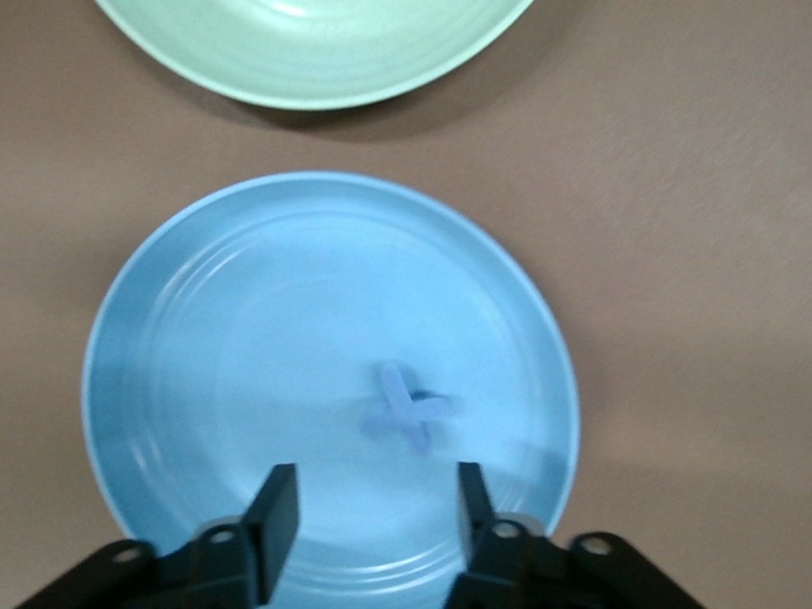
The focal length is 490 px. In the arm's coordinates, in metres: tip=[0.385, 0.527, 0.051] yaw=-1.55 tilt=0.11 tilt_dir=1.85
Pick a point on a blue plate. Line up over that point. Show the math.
Blue plate: pixel (297, 298)
Where the gripper would land: (395, 425)
Error right in the image ≈ -0.043 m
Error up in the image ≈ 0.056 m
Image right, in the arm's axes = (cos(yaw), sin(yaw)) = (cos(-1.55), sin(-1.55)) = (0.021, -1.000)
Image up, in the arm's axes = (-sin(yaw), cos(yaw)) = (1.000, 0.021)
Move = error right × image right + error up × image up = -0.043 × (0.021, -1.000) + 0.056 × (1.000, 0.021) = (0.055, 0.044) m
Target = tip + move = (0.385, 0.527) + (0.055, 0.044) = (0.440, 0.571) m
Length of the move = √(0.055² + 0.044²) = 0.070 m
Lined up before the move (within 0.02 m)? 0.070 ≥ 0.02, so no
